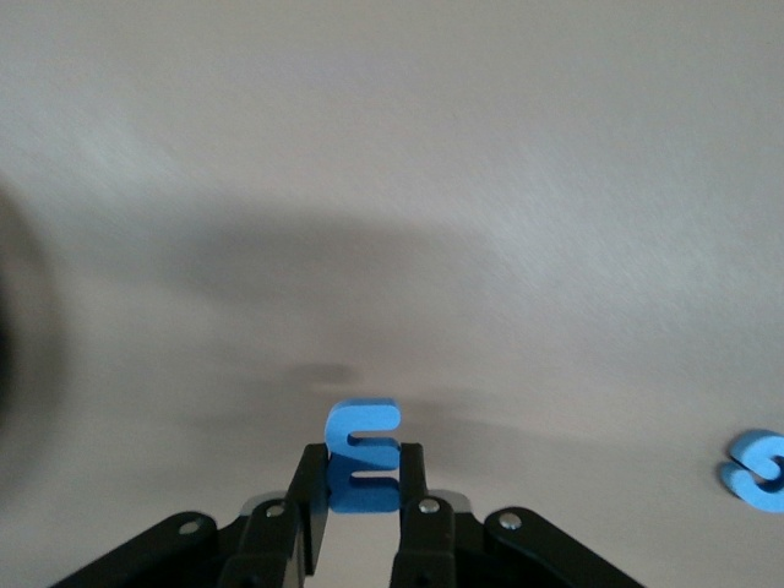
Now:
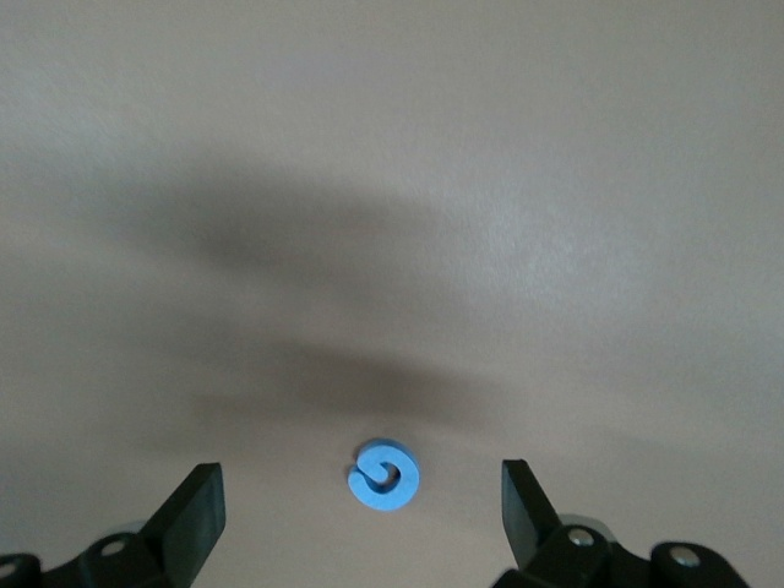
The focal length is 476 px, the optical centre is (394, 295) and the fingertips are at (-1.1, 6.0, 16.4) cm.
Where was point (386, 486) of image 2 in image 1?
[776, 484]
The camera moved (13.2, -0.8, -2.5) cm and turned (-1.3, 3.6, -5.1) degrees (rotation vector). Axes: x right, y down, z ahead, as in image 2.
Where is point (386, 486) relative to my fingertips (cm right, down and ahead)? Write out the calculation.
Same point in image 1: (776, 484)
Lens distortion: small
With the camera's turn undone = (776, 484) rotated by (1.3, -3.6, 5.1) degrees = (710, 493)
Disparity in x = 710 - 386 = 324 px
Pixels from centre = 710 - 394 = 316 px
Depth = (focal length · move right - pixels from centre · move ahead) / disparity = (476 · 13.2 - 316 · (-2.5)) / 324 = (6283.2 - (-790)) / 324 = 7073.2 / 324 = 21.8 cm
Right of the camera = (x - centre x) · depth / focal length = (386 - 394) · 21.8 / 476 = -0.4 cm
Down from the camera = (y - centre y) · depth / focal length = (486 - 295) · 21.8 / 476 = 8.7 cm
From the fingertips = (right, down, depth) - fingertips = (-0.4, 8.7, 21.8) - (-1.1, 6.0, 16.4) = (0.7, 2.7, 5.4) cm
Is that point where the fingertips would close? no
